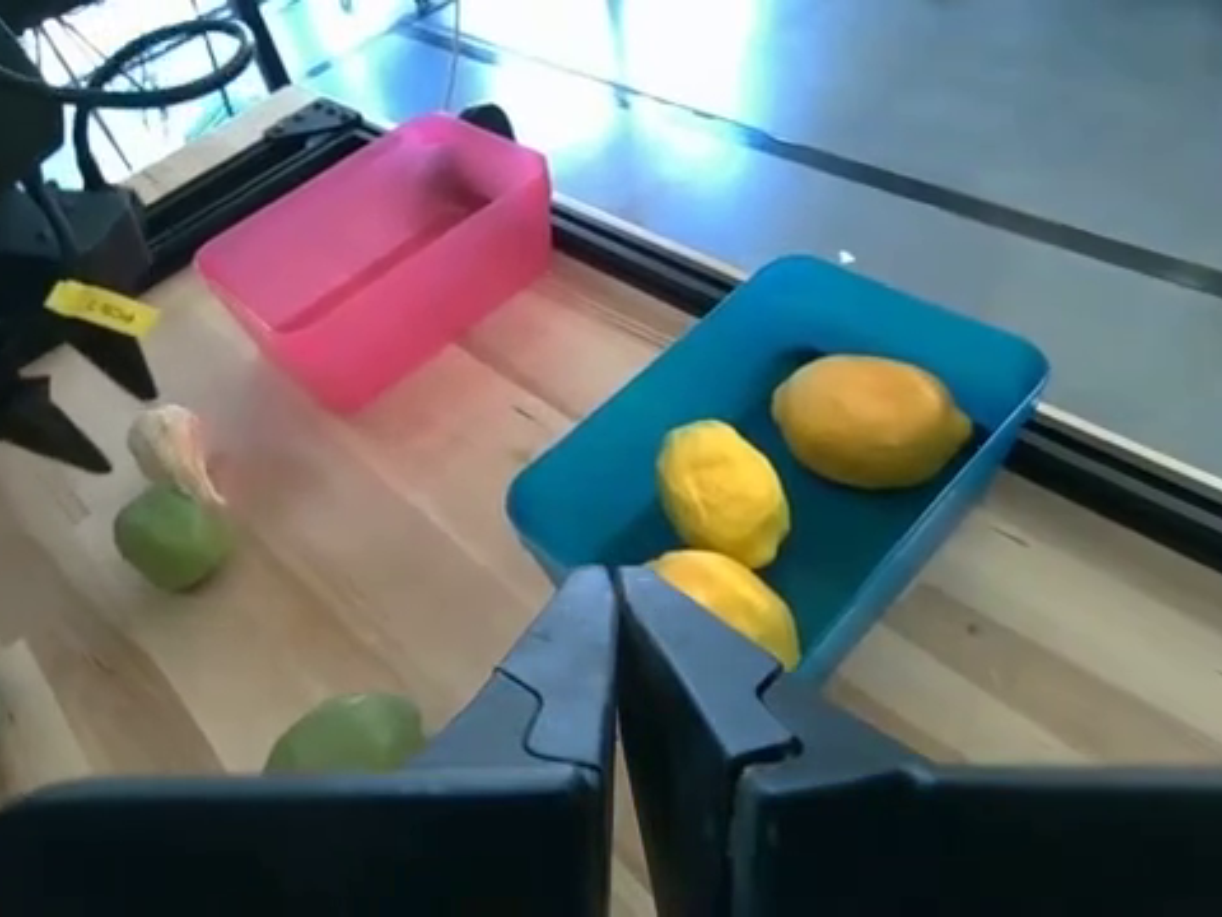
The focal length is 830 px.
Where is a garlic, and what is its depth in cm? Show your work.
Location: (166, 431)
Opposite edges: (140, 470), (204, 452)
Apparent size = sqrt((204 - 140)^2 + (470 - 452)^2) = 66 px
Physical size ≈ 3.3 cm
Depth = focal length * physical size / apparent size = 830 * 3.3 / 66 = 41.5 cm
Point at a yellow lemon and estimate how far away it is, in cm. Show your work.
Location: (716, 472)
Opposite edges: (657, 466), (789, 513)
Apparent size = sqrt((789 - 657)^2 + (513 - 466)^2) = 140 px
Physical size ≈ 5.5 cm
Depth = focal length * physical size / apparent size = 830 * 5.5 / 140 = 32.6 cm
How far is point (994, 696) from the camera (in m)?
0.295
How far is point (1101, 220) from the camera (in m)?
1.727
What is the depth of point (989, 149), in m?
1.974
